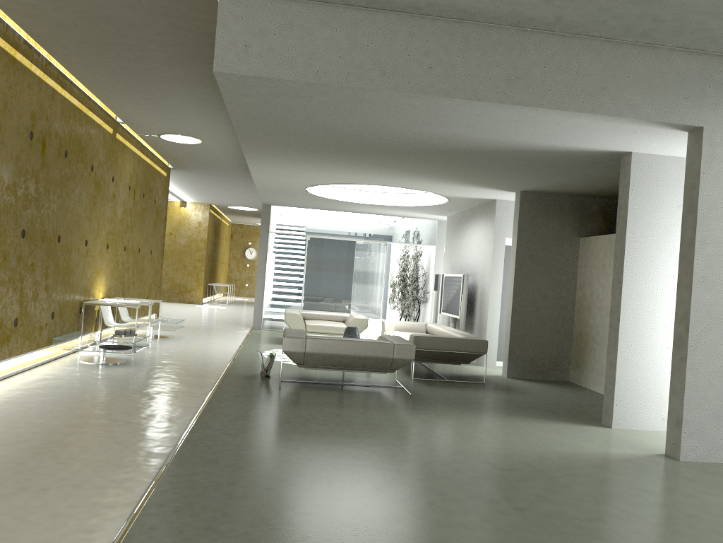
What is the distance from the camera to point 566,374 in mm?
9118

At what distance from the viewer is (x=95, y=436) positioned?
4452 mm

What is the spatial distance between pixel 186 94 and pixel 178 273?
1355 centimetres

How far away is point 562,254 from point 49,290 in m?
6.80

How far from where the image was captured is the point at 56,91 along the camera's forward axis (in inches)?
272

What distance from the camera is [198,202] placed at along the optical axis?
20.3m

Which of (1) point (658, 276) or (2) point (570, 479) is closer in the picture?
(2) point (570, 479)

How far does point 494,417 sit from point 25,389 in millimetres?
4459

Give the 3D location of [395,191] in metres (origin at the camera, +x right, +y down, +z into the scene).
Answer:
(0.64, -1.52, 11.91)

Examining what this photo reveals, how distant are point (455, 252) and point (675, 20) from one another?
7919mm

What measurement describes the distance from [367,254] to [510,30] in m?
9.12

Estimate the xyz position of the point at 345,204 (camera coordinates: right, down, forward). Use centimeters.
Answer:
(-32, -133, 1247)

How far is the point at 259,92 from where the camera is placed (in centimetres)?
508

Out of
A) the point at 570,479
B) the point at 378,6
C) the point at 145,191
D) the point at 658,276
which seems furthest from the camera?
the point at 145,191

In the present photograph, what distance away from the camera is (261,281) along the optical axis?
13576 millimetres

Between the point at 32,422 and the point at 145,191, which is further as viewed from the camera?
the point at 145,191

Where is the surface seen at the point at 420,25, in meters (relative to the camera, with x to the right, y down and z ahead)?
(0.45, -1.88, 4.79)

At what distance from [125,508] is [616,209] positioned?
806cm

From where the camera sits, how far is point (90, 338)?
7490 millimetres

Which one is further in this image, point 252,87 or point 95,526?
point 252,87

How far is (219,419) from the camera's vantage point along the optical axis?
5226 millimetres

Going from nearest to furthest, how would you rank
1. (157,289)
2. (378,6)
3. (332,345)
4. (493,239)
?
1. (378,6)
2. (332,345)
3. (493,239)
4. (157,289)

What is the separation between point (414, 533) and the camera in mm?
3173
